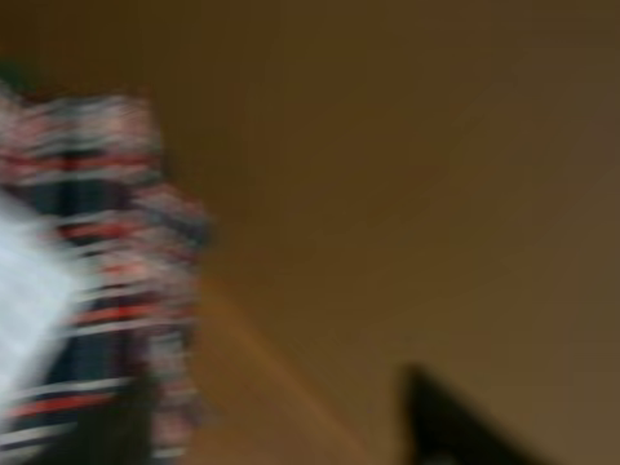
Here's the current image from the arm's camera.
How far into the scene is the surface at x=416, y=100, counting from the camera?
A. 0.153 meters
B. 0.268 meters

B

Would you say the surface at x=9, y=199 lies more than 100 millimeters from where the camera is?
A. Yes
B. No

A

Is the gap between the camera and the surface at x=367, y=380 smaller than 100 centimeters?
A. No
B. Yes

B

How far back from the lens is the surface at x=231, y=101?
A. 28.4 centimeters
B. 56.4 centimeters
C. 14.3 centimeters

A

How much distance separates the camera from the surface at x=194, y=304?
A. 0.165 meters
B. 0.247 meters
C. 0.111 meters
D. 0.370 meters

D

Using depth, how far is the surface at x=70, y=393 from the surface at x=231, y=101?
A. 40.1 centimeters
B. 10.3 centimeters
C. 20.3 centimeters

C

